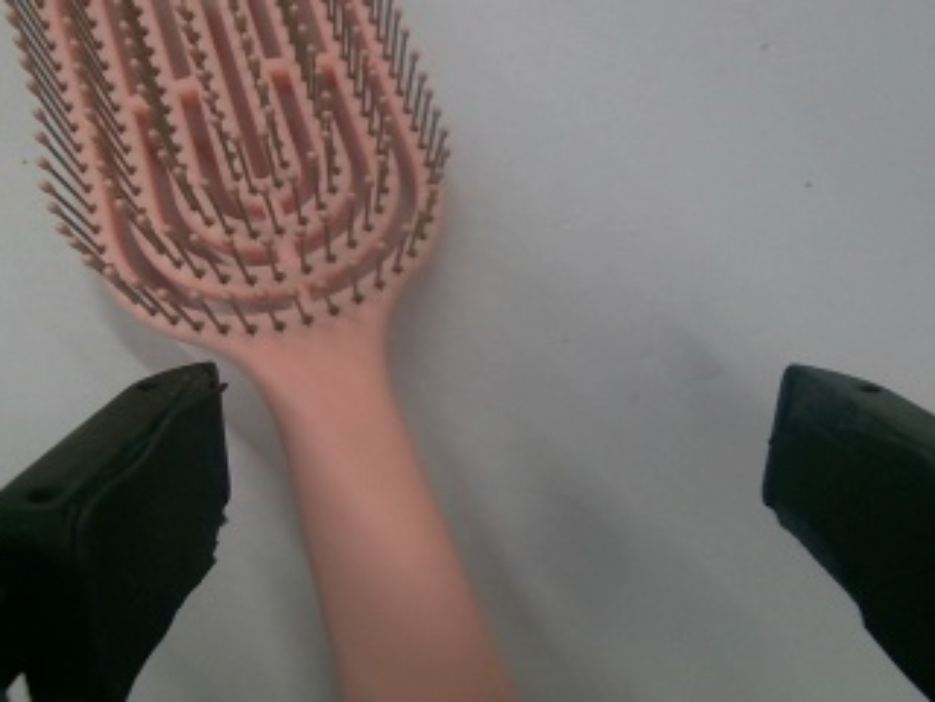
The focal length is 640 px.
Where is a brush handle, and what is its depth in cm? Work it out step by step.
Pixel: (413, 644)
Edge pixels: (312, 562), (440, 513)
Apparent size = √((440 − 312)² + (562 − 513)²) = 137 px
True size ≈ 2.3 cm
Distance from the camera = focal length × true size / apparent size = 640 × 2.3 / 137 = 10.7 cm
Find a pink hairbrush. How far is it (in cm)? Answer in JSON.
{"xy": [241, 138], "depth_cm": 11.7}
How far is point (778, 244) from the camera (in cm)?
14.9
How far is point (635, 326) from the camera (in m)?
0.140
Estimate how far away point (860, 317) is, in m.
0.146
